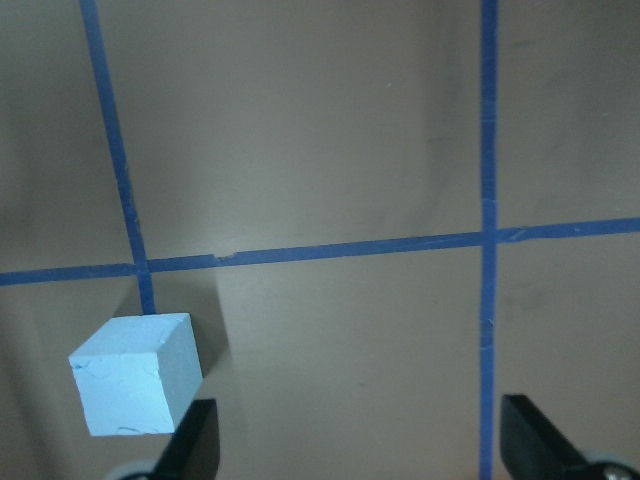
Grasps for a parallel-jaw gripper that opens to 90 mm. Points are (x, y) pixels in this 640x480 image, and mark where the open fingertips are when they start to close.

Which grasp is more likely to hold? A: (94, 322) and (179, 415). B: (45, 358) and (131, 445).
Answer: A

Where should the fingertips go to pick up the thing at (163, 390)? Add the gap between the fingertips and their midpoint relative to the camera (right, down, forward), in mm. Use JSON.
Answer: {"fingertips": [[82, 331], [191, 407]], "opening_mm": 90, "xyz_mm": [-126, 89, 318]}

